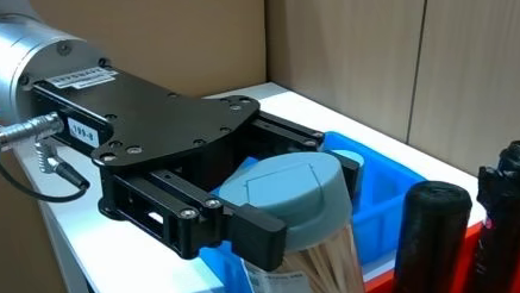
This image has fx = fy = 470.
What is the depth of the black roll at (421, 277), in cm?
33.0
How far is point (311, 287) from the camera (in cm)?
17.9
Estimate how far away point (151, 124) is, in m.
0.196
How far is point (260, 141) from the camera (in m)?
0.224
